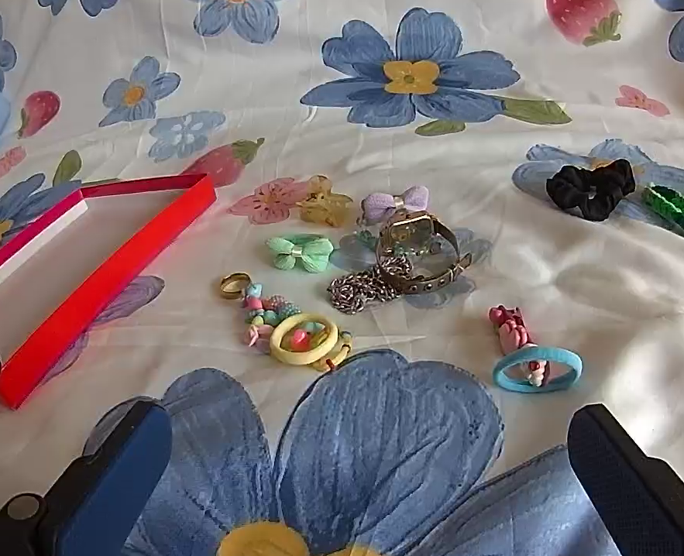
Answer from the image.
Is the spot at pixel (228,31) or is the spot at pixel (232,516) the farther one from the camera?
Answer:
The spot at pixel (228,31).
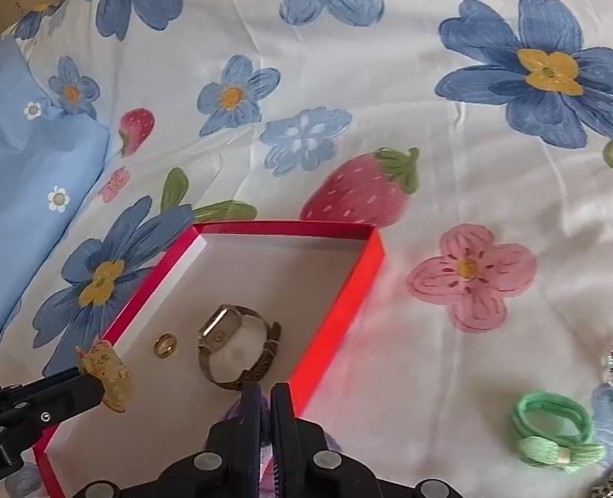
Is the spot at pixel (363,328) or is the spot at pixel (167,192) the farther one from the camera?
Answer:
The spot at pixel (167,192).
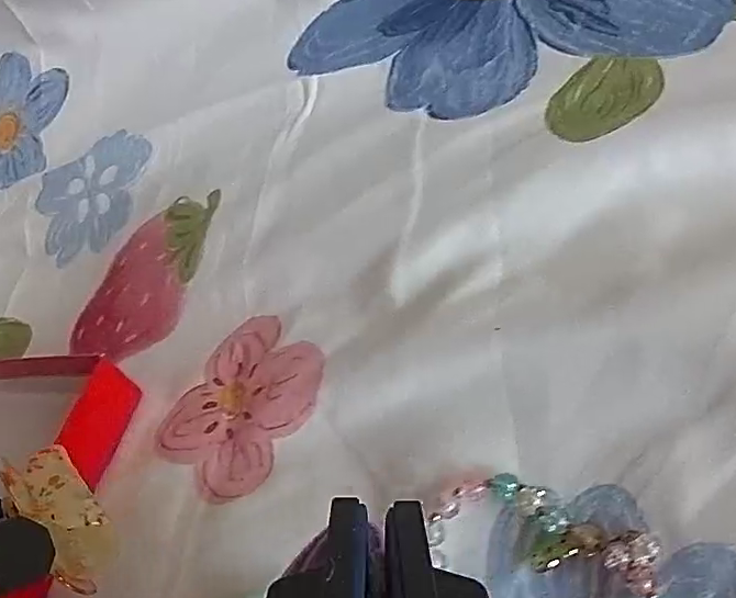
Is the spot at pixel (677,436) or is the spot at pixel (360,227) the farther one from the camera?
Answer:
The spot at pixel (360,227).
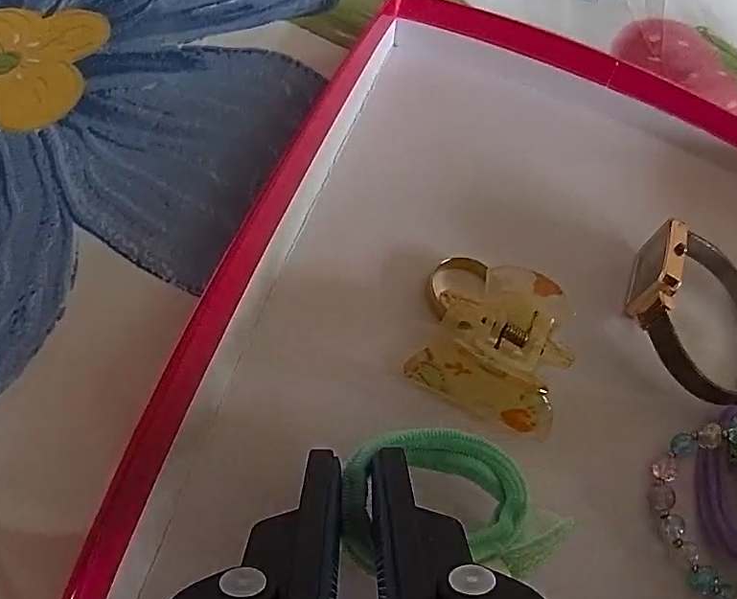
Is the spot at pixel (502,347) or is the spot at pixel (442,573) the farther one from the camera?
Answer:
The spot at pixel (502,347).
